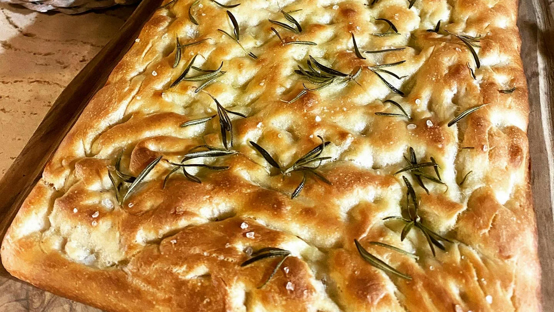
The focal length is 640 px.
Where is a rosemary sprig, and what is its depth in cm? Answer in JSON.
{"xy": [300, 164], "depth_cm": 33.4}
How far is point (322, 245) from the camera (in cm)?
31.6
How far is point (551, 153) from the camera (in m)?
0.401
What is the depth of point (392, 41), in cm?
39.0
